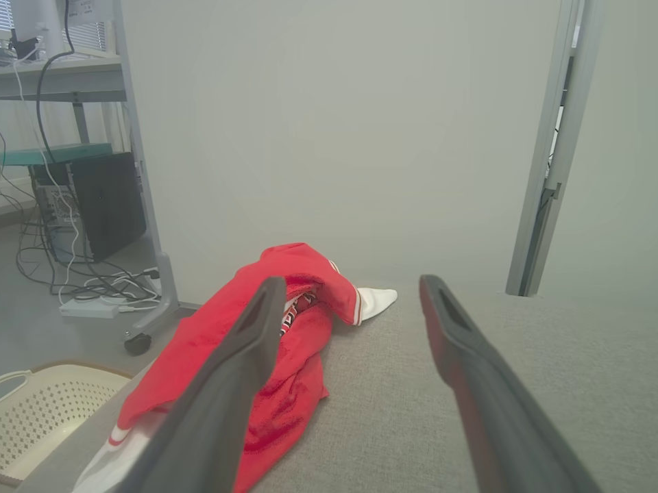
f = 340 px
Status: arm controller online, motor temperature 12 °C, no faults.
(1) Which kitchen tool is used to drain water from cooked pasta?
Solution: A colander
(2) depth of the garment at (290, 342)
Use inches. No need to be exact. Number only.
Solution: 11
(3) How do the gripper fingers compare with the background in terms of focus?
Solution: Fingers are blurry, background is sharper
(4) how far away is the point at (277, 126) from the camera in this shot
Use inches. No need to be exact. Number only.
Solution: 31
(5) Based on this photo, what's the distance between the point at (277, 126) and the garment at (290, 342)? Use inches. No need to be exact. Number only.
Solution: 24
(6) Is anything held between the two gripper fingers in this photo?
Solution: No, the fingers are open with nothing gripped between them.
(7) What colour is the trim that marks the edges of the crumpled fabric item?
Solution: The trim at its edges is white.
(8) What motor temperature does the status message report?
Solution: The motor temperature is reported as 12 °C.
